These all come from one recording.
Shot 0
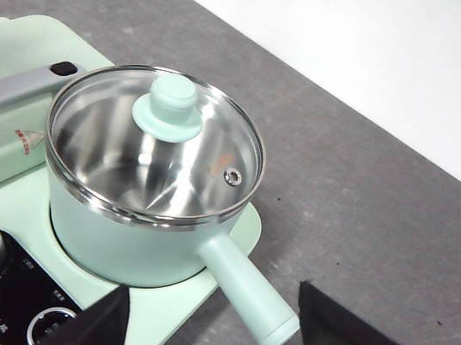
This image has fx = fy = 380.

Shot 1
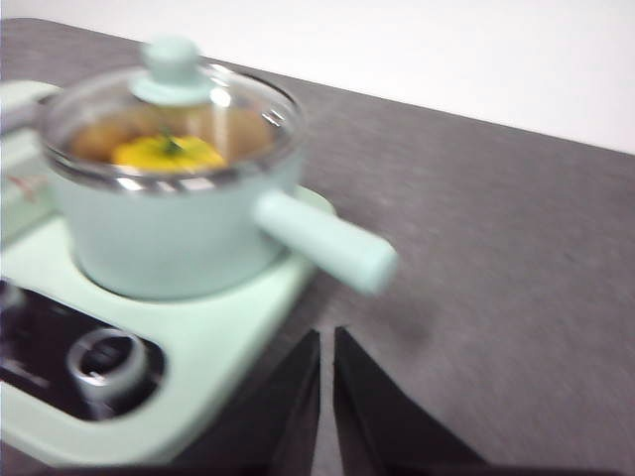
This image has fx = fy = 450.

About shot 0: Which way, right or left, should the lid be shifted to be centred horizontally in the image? Right.
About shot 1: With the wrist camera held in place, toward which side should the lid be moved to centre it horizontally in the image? Right.
